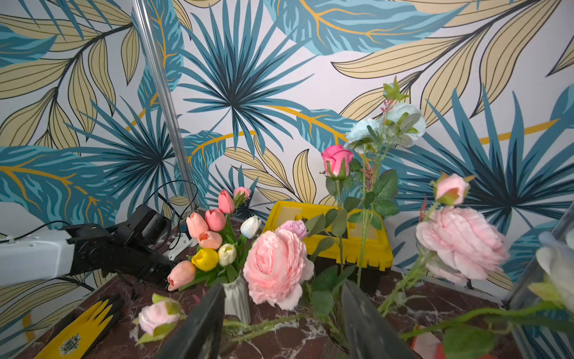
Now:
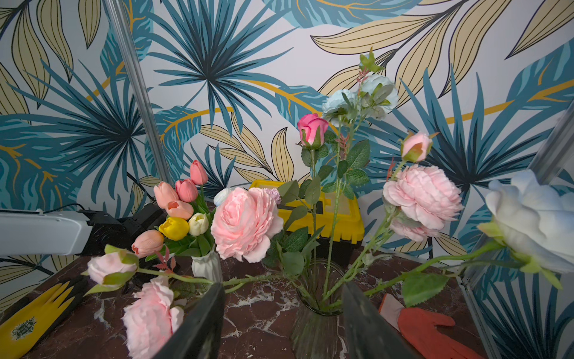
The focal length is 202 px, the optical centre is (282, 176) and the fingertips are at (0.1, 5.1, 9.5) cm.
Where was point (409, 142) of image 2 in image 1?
[443, 185]
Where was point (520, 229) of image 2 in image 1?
out of view
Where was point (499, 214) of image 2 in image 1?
[554, 273]
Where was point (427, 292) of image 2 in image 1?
[472, 352]
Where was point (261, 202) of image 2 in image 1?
[292, 248]
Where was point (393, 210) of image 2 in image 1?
[427, 252]
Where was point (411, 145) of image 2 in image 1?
[446, 189]
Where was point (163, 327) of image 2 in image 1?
out of view
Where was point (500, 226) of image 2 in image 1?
[557, 288]
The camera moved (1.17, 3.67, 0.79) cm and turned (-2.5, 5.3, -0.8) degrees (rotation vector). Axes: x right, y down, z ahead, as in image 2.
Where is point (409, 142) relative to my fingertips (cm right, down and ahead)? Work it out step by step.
Same point in image 1: (443, 185)
Lens distortion: small, but non-square pixels can throw off triangulation
Estimated depth ~ 22.5 cm
Right of the camera ~ 14.2 cm
Down from the camera ~ -3.6 cm
Offset = (right, down, depth) - fingertips = (14.2, -3.6, 22.5) - (0.1, 5.1, 9.5) = (14.1, -8.7, 13.0) cm
If I closed now, would that point be between the fingertips? no
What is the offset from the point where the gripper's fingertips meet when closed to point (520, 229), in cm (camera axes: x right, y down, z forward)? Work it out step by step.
Same point in image 1: out of view, so can't triangulate
Estimated depth ~ 15.6 cm
Right of the camera ~ 18.5 cm
Down from the camera ~ 3.8 cm
Offset = (right, down, depth) - fingertips = (18.5, 3.8, 15.6) - (0.1, 5.1, 9.5) = (18.4, -1.3, 6.1) cm
If I closed now, would that point be between the fingertips? no
